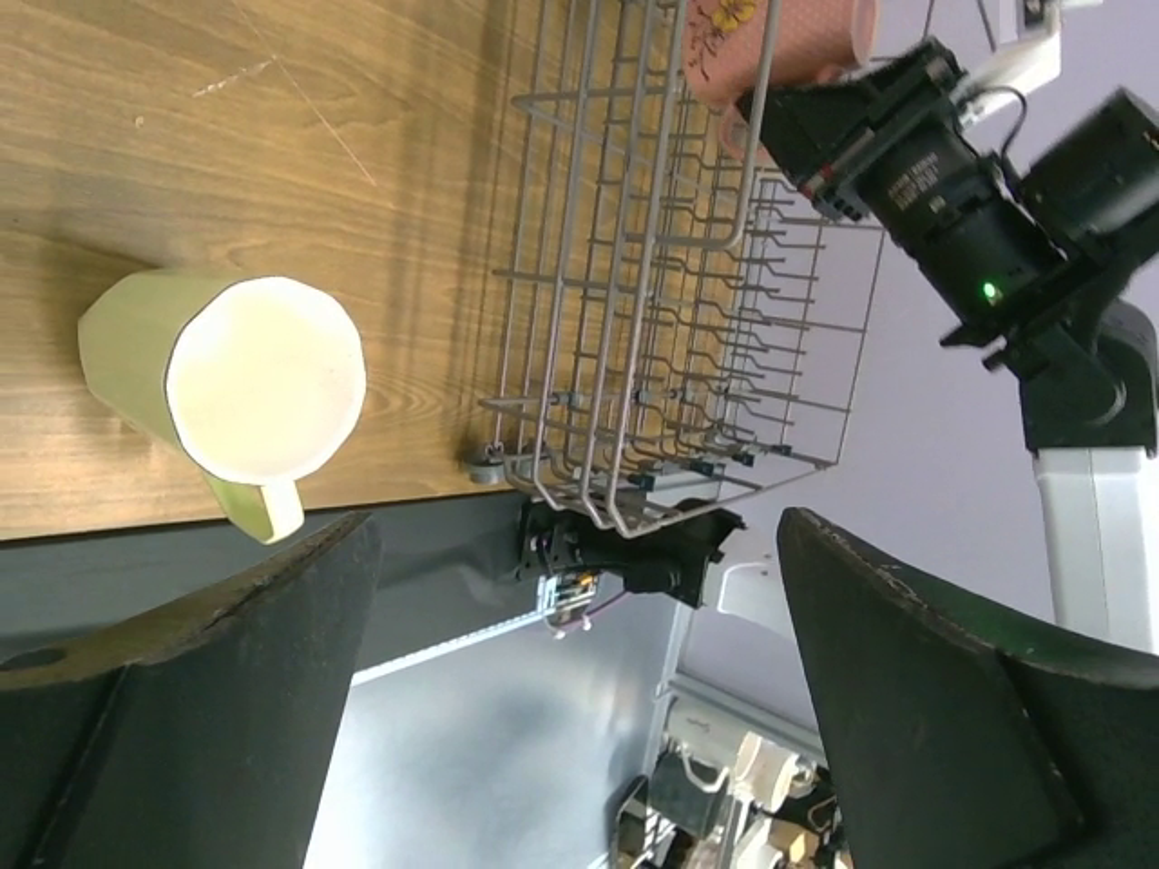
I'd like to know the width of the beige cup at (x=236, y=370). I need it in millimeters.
Somewhere near 103 mm.

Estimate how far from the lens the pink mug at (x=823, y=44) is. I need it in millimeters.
Depth: 408 mm.

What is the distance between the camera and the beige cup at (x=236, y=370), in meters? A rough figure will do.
0.31 m.

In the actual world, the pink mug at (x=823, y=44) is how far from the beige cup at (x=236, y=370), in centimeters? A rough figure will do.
Somewhere around 37 cm.

